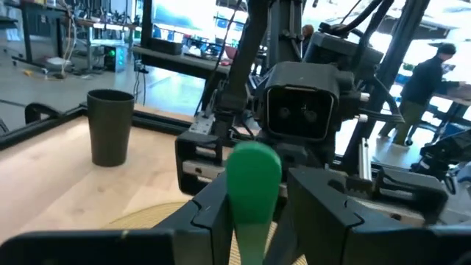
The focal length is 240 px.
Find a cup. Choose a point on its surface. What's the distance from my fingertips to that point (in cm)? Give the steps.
Where the fingertips would meet: at (259, 176), depth: about 11.0 cm
Cup: at (110, 103), depth: about 39.2 cm
Ahead = object depth - fingertip depth = 39.2 - 11.0 = 28.2 cm
Right of the fingertips: about -21.9 cm
Down from the fingertips: about -7.1 cm
Total distance = sqrt(ahead^2 + right^2 + down^2) = sqrt(28.2^2 + (-21.9)^2 + (-7.1)^2) = 36.4 cm
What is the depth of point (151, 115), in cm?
67.2
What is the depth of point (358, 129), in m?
0.61
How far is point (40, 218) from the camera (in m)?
0.30
